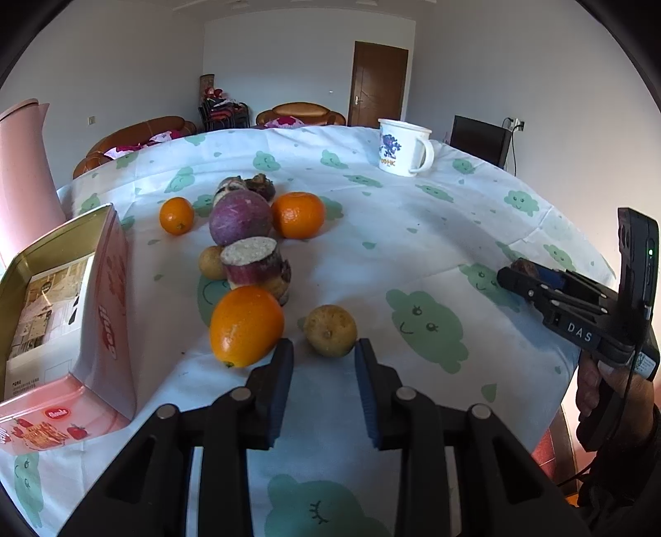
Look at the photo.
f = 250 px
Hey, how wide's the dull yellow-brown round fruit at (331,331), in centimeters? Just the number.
2.7
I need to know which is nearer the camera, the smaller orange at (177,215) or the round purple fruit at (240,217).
round purple fruit
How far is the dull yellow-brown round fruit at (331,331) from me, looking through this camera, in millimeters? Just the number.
115
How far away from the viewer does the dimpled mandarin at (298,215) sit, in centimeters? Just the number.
19.6
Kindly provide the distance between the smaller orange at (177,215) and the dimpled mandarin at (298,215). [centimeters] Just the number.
11.6
